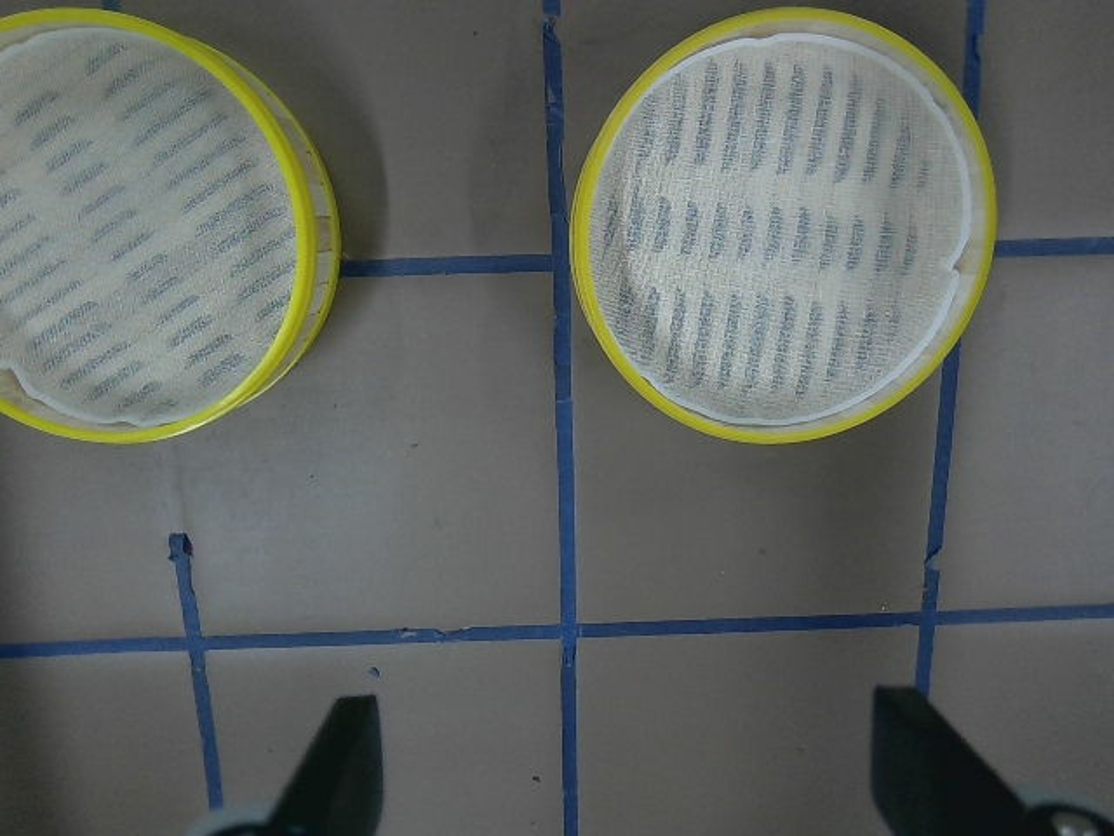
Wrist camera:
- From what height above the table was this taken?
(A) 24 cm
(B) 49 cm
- B
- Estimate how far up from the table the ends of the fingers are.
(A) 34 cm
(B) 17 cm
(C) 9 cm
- A
